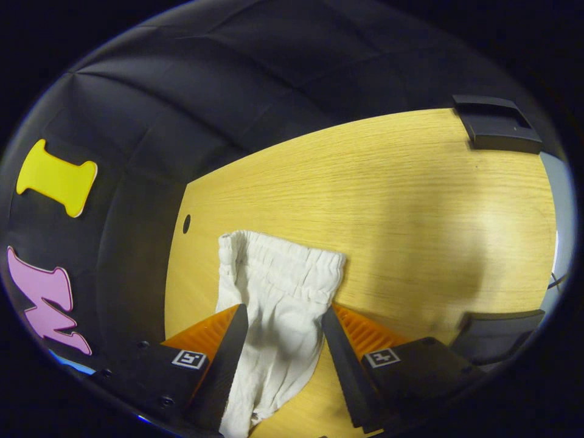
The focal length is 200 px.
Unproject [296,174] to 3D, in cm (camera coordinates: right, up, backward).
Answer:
(0.5, 5.7, -21.4)

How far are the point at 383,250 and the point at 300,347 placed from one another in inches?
4.34

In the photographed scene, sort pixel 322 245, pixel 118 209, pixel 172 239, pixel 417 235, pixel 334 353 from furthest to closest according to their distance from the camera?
pixel 172 239 > pixel 118 209 > pixel 322 245 > pixel 417 235 > pixel 334 353

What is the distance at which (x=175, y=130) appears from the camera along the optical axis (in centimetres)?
49.6

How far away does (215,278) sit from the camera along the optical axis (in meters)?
0.281

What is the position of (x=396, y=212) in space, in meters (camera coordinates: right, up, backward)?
(0.078, 0.006, -0.130)

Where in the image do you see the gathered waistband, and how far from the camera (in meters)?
(285, 259), 0.168 meters

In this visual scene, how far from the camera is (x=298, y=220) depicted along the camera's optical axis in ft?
0.633

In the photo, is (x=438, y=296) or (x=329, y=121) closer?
(x=438, y=296)

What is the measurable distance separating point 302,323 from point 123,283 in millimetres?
596

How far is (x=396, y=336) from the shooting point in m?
0.076

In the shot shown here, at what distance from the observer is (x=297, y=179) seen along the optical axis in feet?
0.691

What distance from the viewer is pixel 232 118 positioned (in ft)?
1.740

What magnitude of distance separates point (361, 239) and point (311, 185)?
8.4cm

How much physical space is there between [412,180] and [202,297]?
36.7 cm

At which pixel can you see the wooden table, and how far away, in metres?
(410, 200), 0.124 metres

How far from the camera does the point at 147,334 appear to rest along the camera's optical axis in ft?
1.394

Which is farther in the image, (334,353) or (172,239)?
(172,239)

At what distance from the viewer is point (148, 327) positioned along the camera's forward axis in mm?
435
